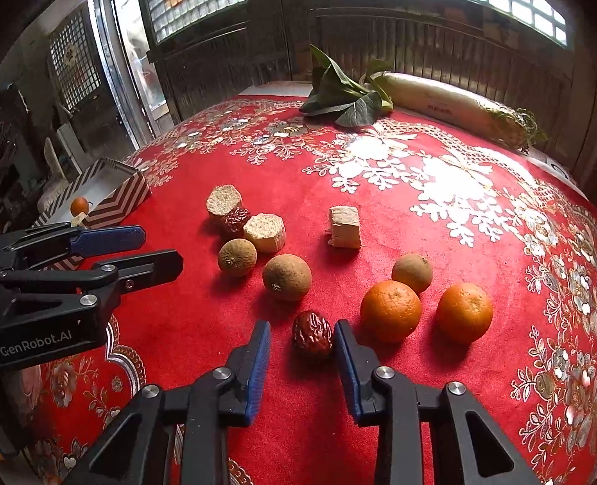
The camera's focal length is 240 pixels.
What distance separates pixel <218, 345> from pixel <264, 175>?
(A) 30.1 centimeters
(B) 16.6 centimeters
(B) 16.6 centimeters

Which is closest to the camera between pixel <155, 125> and pixel <393, 275>?
(A) pixel <393, 275>
(B) pixel <155, 125>
(A) pixel <393, 275>

What's the distance from my viewpoint to pixel <228, 90>?
(A) 205.2 centimeters
(B) 76.5 centimeters
(C) 336.0 centimeters
(D) 125.3 centimeters
(B) 76.5 centimeters

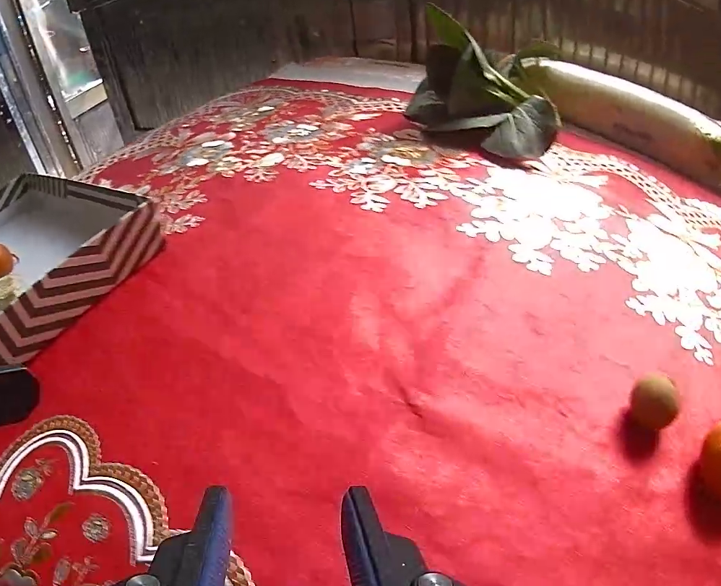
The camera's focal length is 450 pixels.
What distance separates pixel <421, 102> from pixel <176, 567>?
(A) 62.3 centimeters
(B) 43.4 centimeters
(B) 43.4 centimeters

Which is closest to the camera between pixel <421, 102> and pixel <430, 513>?
(A) pixel <430, 513>
(B) pixel <421, 102>
(A) pixel <430, 513>

What's the distance from my viewpoint to pixel <176, 567>?
(A) 15.1 centimeters
(B) 10.3 centimeters
(C) 22.2 centimeters
(D) 7.1 centimeters
(D) 7.1 centimeters

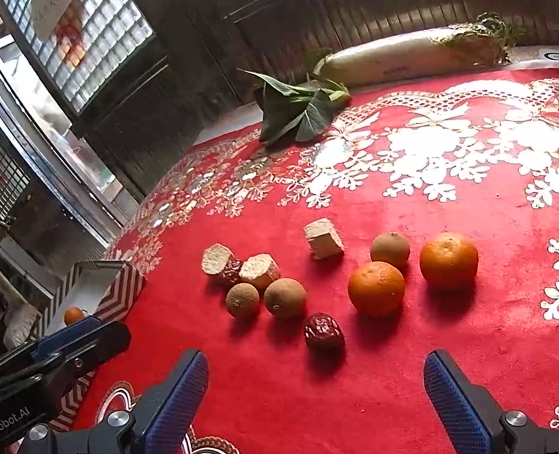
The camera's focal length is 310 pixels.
What distance separates pixel <525, 84> from pixel <521, 42>?
(A) 24.3 centimeters
(B) 8.4 centimeters
(C) 4.9 centimeters
(D) 14.3 centimeters
(A) 24.3 centimeters

Which is closest to the camera between pixel <79, 225> and pixel <311, 354>?
(A) pixel <311, 354>
(B) pixel <79, 225>
(A) pixel <311, 354>

What's the distance from my viewpoint to pixel <525, 84>?
(A) 54.0 centimeters
(B) 26.1 centimeters
(C) 12.6 centimeters
(D) 6.1 centimeters
(B) 26.1 centimeters

